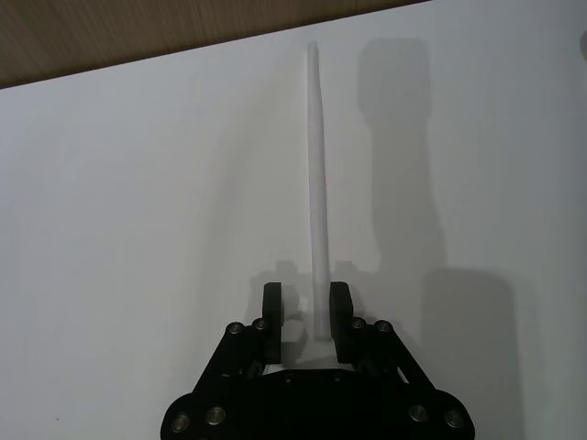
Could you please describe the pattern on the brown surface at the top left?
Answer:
It has a wood-grain pattern of fine streaks.
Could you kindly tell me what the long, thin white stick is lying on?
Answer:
A plain white surface.
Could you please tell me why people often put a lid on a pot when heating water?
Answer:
A lid traps heat and steam, so the water boils faster.
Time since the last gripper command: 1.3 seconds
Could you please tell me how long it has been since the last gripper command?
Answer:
1.3 seconds
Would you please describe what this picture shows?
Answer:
A black two-fingered gripper is positioned at the near end of a long, thin white stick on a white surface, with shadows around it and a brown wood-grain area at the top left.
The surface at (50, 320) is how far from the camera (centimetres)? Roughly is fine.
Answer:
Approximately 18 centimetres.
